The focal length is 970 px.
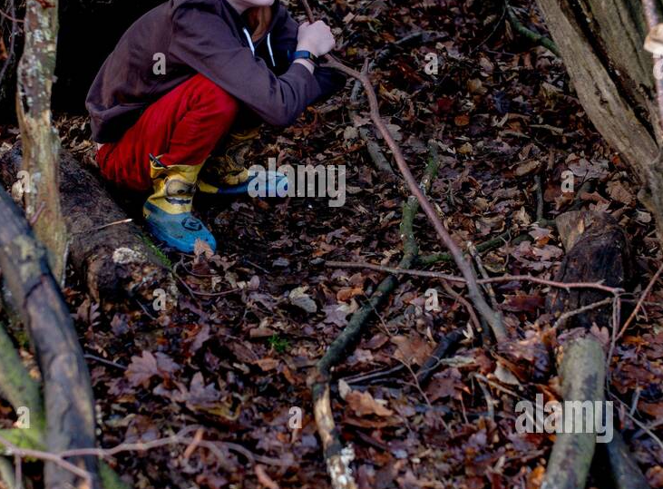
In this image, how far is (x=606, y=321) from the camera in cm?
378

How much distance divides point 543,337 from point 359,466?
0.90 meters

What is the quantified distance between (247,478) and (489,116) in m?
2.83

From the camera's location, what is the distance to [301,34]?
421cm

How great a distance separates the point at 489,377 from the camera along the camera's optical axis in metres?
3.44

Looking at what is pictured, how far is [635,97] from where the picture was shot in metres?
3.82

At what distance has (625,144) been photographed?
3.99 m

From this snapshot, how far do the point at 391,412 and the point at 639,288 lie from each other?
1283mm

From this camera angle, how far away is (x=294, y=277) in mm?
4141

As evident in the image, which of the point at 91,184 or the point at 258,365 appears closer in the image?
the point at 258,365

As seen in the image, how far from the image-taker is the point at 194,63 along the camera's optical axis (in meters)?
4.03

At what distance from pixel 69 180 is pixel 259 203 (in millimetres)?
918

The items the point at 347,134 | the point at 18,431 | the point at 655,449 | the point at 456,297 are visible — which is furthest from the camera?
the point at 347,134

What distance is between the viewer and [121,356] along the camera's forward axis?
136 inches

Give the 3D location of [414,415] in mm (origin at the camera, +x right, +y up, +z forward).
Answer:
(280, -582, 3322)

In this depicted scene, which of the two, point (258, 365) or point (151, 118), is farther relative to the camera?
point (151, 118)

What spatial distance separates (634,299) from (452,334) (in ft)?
2.49

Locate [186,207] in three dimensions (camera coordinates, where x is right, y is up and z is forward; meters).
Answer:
(-0.64, 0.16, 4.27)

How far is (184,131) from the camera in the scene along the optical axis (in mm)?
4147

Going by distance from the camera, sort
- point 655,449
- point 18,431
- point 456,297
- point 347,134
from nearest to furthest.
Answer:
1. point 18,431
2. point 655,449
3. point 456,297
4. point 347,134

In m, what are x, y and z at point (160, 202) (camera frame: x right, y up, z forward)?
(-0.76, 0.18, 4.26)

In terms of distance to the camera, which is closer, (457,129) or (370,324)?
(370,324)

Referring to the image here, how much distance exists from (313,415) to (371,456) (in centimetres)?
26
